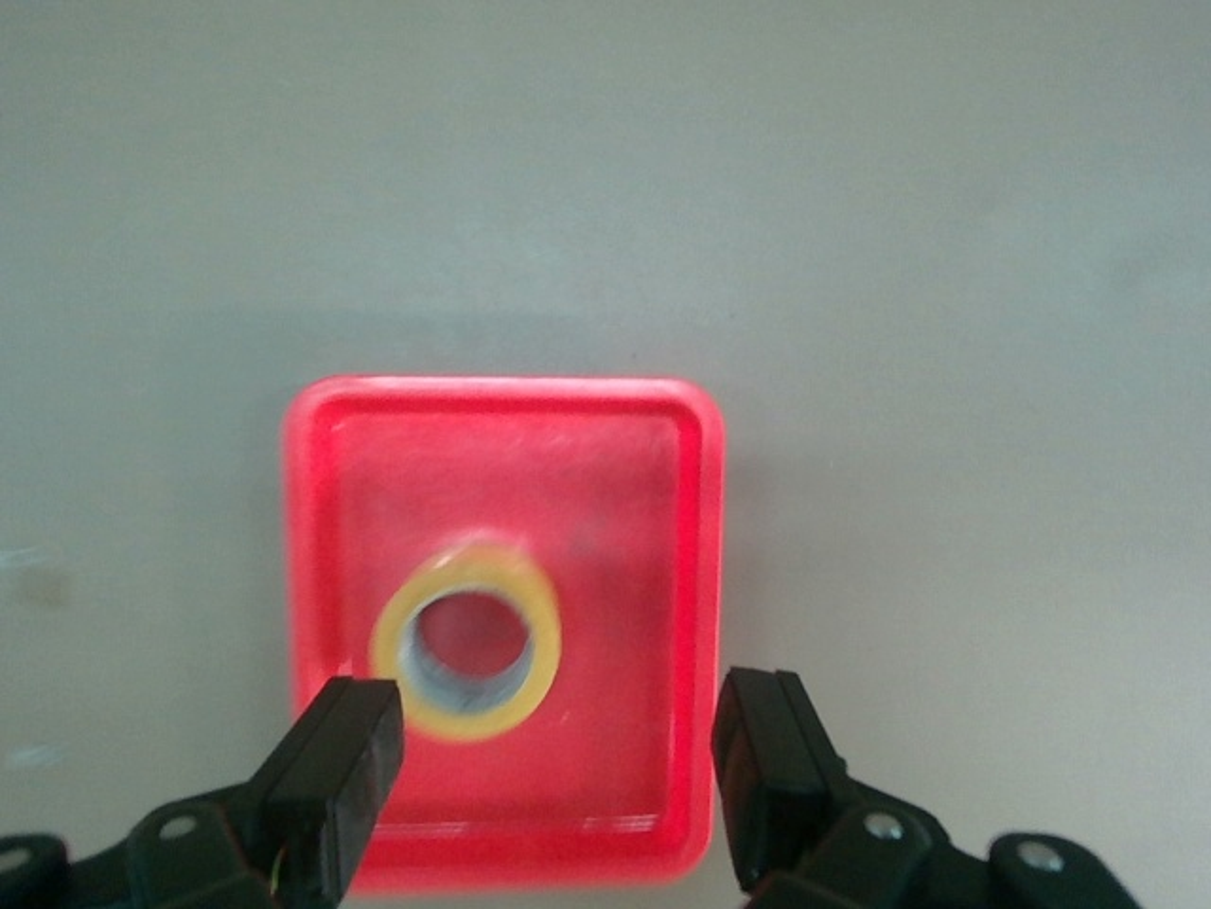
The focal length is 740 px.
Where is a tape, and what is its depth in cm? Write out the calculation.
Pixel: (447, 705)
Edges: (421, 565), (522, 720)
Apparent span = √((522 − 421)² + (720 − 565)²) = 185 px
Real span ≈ 11.6 cm
Depth = focal length × real span / apparent span = 740 × 11.6 / 185 = 46.4 cm
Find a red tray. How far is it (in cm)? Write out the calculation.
Pixel: (591, 478)
Edges: (292, 635), (716, 635)
Apparent span = 716 − 292 = 424 px
Real span ≈ 26.6 cm
Depth = focal length × real span / apparent span = 740 × 26.6 / 424 = 46.4 cm
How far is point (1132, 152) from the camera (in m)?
0.478
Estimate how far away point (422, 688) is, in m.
0.451
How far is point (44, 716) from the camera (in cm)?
47.2
